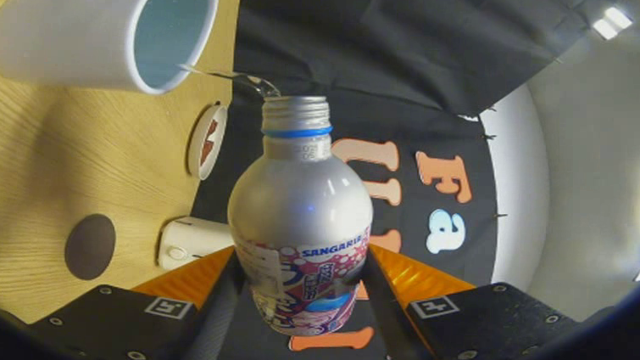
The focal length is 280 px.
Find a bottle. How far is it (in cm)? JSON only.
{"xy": [301, 213], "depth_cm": 9.8}
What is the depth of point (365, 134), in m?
1.022
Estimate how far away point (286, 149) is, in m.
0.105
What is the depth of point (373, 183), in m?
0.952
